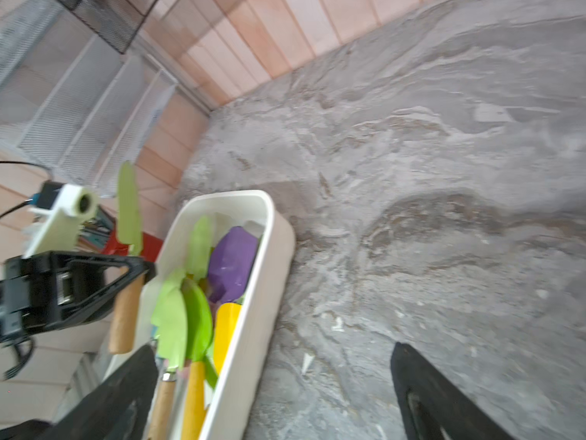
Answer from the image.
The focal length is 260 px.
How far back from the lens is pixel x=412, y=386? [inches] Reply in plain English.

The camera is 3.4 in from pixel x=412, y=386.

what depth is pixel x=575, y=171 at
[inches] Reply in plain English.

8.2 in, roughly.

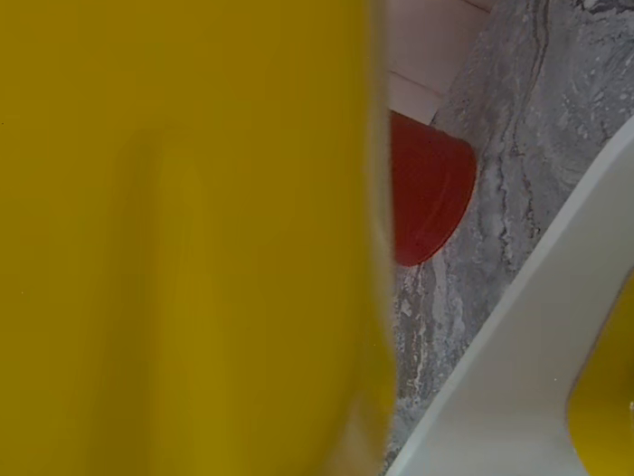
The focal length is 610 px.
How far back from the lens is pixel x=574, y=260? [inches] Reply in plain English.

The camera is 10.1 in from pixel x=574, y=260.

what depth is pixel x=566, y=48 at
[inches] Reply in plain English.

16.4 in, roughly.

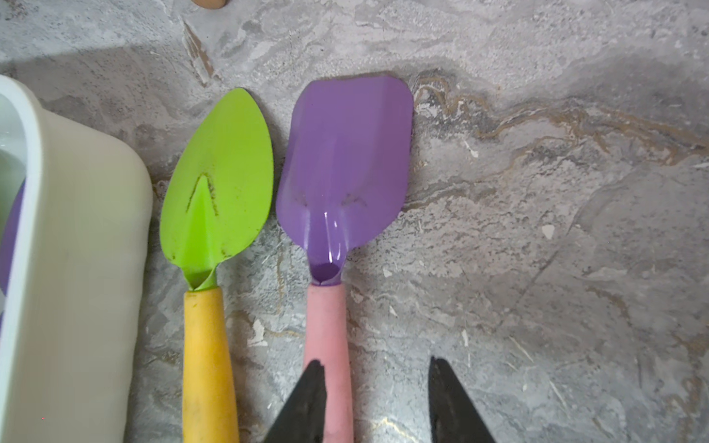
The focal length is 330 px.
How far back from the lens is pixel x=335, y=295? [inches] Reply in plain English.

The camera is 5.7 in from pixel x=335, y=295.

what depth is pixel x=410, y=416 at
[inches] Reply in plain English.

6.2 in, roughly.

